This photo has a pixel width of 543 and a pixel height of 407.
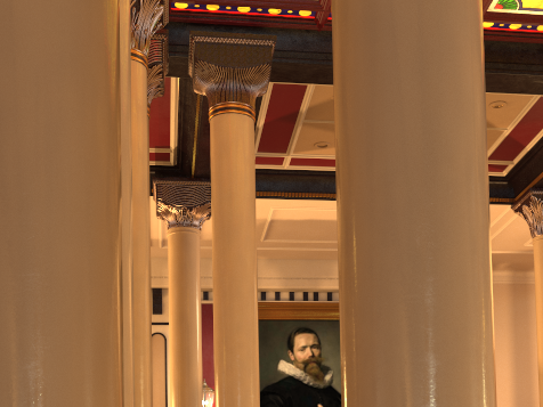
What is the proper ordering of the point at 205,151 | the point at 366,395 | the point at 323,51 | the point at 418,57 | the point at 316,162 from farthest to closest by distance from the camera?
1. the point at 316,162
2. the point at 205,151
3. the point at 323,51
4. the point at 418,57
5. the point at 366,395

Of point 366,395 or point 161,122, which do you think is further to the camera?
point 161,122

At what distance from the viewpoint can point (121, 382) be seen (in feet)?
6.96

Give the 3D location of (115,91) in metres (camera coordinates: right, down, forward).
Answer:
(-0.33, -0.23, 2.30)

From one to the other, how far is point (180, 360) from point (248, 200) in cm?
329

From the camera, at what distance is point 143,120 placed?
7.38 m

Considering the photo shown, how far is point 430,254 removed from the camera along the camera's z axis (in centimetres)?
213

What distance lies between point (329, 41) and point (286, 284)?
7533mm

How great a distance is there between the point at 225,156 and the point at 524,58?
280 cm

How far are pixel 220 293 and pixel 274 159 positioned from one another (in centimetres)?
400

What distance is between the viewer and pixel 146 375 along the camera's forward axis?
681 cm

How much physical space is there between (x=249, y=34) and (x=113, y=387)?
21.2 feet

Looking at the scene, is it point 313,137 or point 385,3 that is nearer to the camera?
point 385,3

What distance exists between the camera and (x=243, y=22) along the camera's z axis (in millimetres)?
8682

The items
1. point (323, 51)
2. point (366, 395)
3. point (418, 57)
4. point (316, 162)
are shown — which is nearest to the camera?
point (366, 395)

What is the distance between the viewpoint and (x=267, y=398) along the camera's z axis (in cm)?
1565

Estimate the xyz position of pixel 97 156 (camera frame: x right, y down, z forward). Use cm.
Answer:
(-36, -9, 218)

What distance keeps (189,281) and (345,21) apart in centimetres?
885

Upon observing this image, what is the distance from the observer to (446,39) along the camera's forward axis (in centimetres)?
229

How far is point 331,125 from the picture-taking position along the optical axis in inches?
425

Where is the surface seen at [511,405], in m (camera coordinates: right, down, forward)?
(4.07, 3.30, 16.29)

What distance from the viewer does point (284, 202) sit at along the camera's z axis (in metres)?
13.4

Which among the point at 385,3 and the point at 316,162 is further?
the point at 316,162
